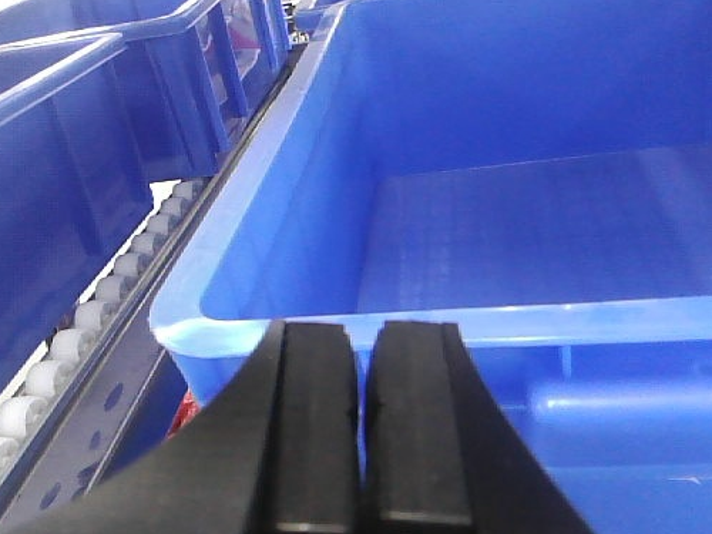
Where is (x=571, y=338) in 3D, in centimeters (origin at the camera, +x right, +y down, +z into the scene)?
(5.3, 1.7, 17.9)

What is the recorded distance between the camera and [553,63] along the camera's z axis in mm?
552

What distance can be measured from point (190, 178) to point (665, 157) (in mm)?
439

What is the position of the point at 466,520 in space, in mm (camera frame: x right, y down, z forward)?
(11, 26, 76)

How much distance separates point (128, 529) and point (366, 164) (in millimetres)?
509

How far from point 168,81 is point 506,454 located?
0.652 metres

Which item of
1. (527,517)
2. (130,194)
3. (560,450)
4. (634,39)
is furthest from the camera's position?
(130,194)

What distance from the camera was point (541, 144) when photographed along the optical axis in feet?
1.947

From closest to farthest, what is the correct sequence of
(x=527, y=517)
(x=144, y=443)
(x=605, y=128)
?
(x=527, y=517)
(x=144, y=443)
(x=605, y=128)

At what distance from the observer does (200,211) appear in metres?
0.677

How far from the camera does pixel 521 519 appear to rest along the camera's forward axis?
0.075 m

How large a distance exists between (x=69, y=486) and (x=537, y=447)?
0.275 m

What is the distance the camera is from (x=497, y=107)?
0.578 m

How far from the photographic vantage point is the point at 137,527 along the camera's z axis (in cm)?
6.5

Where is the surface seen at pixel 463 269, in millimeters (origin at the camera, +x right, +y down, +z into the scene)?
(75, 2, 494)

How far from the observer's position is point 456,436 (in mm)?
90

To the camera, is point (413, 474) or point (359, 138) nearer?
point (413, 474)

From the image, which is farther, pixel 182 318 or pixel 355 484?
pixel 182 318

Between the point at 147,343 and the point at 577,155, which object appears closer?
the point at 147,343

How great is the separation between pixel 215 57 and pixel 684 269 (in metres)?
0.513

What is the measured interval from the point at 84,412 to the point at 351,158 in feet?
0.782

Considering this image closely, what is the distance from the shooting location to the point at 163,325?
214 millimetres

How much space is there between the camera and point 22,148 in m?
0.496
